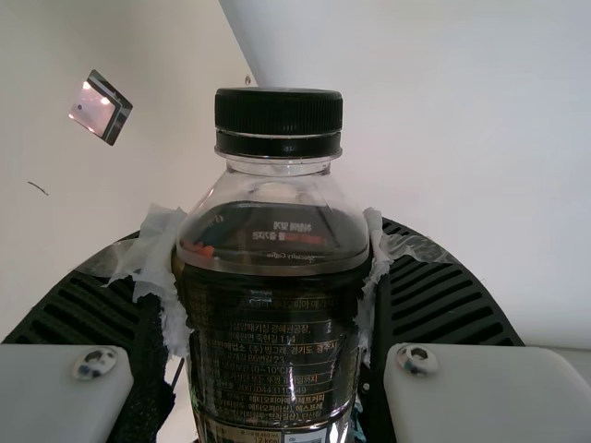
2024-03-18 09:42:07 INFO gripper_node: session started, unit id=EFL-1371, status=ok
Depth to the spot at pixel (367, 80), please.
596 millimeters
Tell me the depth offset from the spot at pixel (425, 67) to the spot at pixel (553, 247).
309 millimeters
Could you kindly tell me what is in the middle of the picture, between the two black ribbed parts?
It is a clear plastic bottle of dark liquid.
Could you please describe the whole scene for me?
A clear plastic bottle with a black cap and a dark label stands upright between the two black, ribbed fingers of a gripper, which have pale tape or film on them. White gripper parts with screws show at the bottom corners. Behind it all are plain, pale surfaces, with a small diamond-shaped patch at the upper left.
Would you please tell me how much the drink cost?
I can't tell from the photo.
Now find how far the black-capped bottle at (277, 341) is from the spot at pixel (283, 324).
5 millimeters
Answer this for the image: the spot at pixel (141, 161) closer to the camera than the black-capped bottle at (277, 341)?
no
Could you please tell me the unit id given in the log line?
EFL-1371
